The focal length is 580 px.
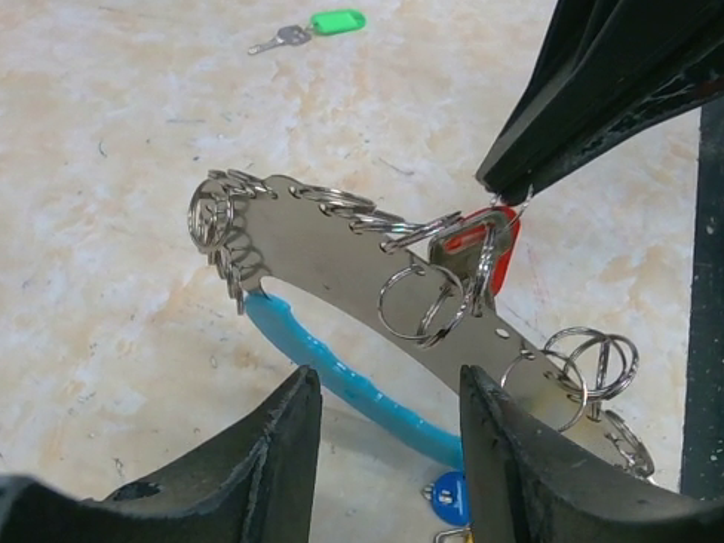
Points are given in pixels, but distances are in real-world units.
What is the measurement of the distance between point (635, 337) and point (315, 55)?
0.308 m

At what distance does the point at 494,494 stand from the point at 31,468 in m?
0.219

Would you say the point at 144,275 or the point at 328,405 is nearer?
the point at 328,405

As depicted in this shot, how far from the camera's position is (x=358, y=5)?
0.506 m

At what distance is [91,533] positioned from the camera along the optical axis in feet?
0.144

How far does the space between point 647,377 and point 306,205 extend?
21.2 cm

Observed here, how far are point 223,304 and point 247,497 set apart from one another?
228mm

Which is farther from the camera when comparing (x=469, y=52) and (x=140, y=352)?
(x=469, y=52)

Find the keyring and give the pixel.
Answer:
(352, 254)

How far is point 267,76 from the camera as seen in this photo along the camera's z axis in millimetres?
429

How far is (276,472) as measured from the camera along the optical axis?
3.68 inches

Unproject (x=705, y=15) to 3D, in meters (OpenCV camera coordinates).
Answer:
(0.063, -0.047, 0.106)

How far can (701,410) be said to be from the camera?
28.9 cm

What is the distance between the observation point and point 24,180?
34.8 cm

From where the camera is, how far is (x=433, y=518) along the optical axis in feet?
0.764

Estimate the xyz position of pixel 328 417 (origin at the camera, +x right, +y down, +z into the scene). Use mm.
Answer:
(-15, 66, 260)

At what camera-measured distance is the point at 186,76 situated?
16.65 inches

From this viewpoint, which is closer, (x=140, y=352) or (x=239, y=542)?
(x=239, y=542)
